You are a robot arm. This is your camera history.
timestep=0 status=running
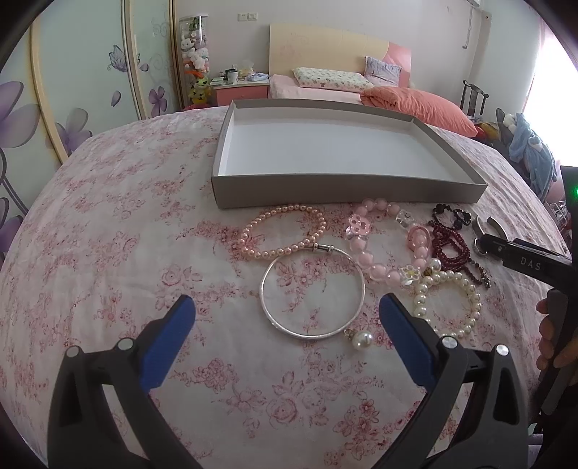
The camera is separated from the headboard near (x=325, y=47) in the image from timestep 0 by 149 cm.
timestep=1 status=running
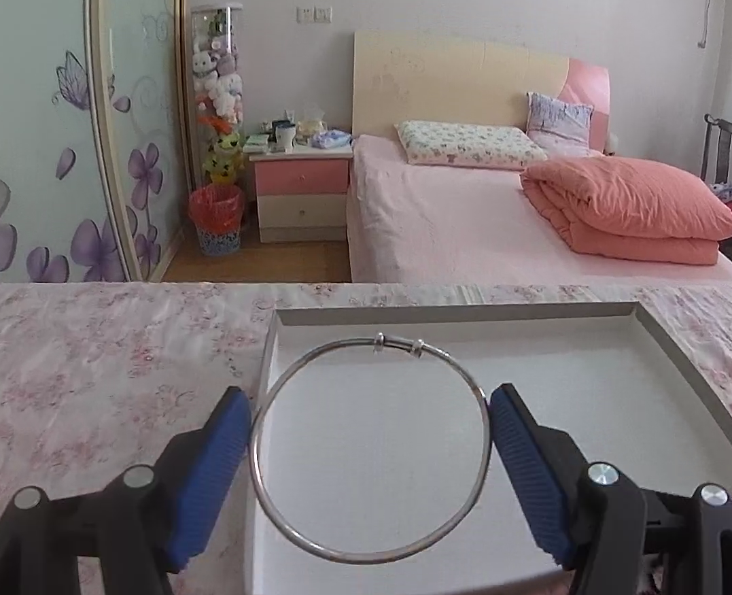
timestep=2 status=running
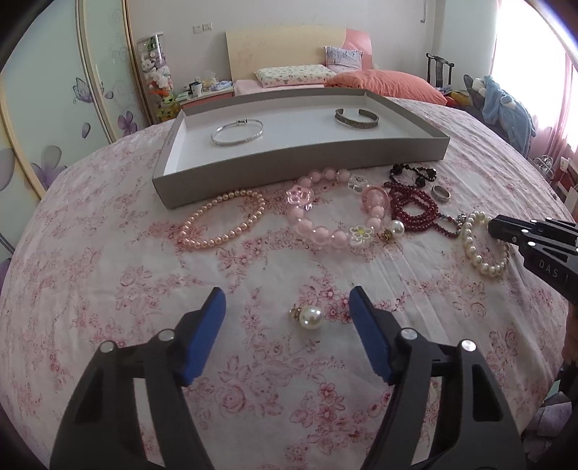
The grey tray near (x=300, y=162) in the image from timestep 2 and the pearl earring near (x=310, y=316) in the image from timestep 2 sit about 13 cm from each other.
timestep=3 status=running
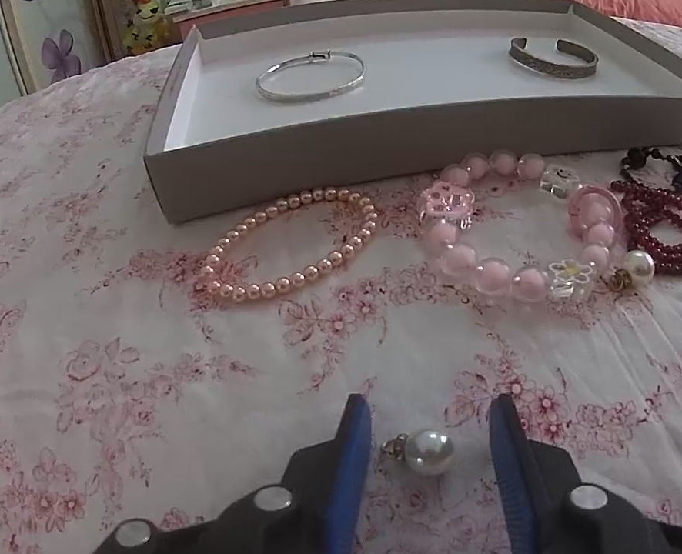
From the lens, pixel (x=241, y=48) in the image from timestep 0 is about 146 cm away.
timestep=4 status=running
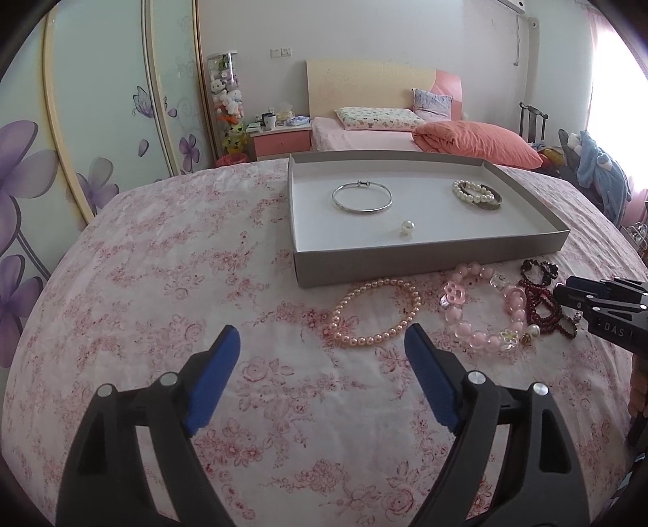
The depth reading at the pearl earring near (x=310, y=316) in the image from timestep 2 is 11 cm.
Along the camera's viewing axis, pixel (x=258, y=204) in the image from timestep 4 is 28 cm out.
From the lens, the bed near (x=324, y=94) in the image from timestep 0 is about 135 cm away.
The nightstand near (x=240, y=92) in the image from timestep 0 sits 155 cm from the camera.
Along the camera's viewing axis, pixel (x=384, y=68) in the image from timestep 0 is 154 cm out.
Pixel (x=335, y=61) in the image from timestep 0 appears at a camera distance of 160 cm.
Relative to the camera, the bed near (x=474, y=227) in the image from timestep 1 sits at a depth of 123 cm.
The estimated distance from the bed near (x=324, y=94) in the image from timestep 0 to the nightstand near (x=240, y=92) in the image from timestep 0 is 71 cm.
